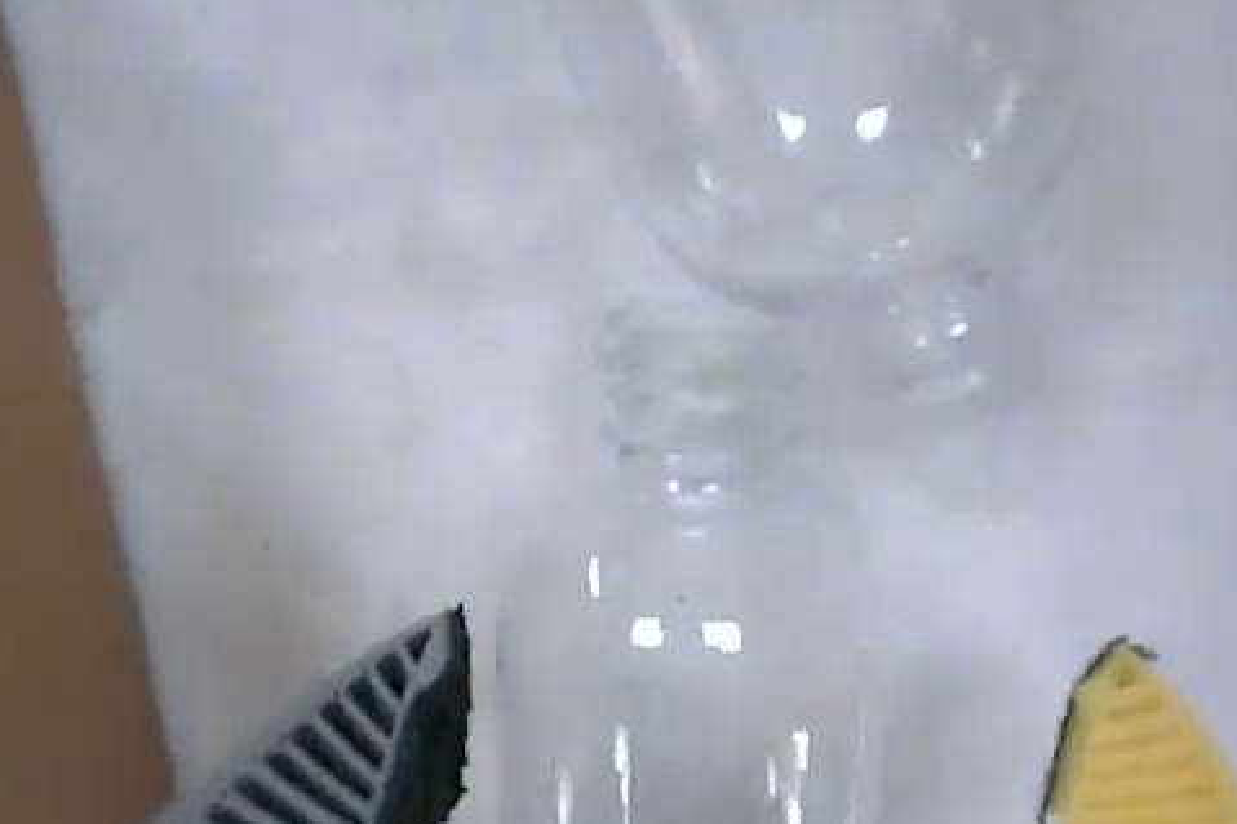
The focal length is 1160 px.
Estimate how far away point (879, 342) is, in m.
0.14
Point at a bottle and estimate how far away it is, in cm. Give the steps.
Position in the image: (688, 688)
Endpoints: (499, 696), (876, 696)
Size in the image = 876 - 499 = 377 px
True size ~ 5.1 cm
Depth = focal length * true size / size in the image = 1160 * 5.1 / 377 = 15.7 cm
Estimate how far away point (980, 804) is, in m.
0.16
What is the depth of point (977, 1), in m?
0.12
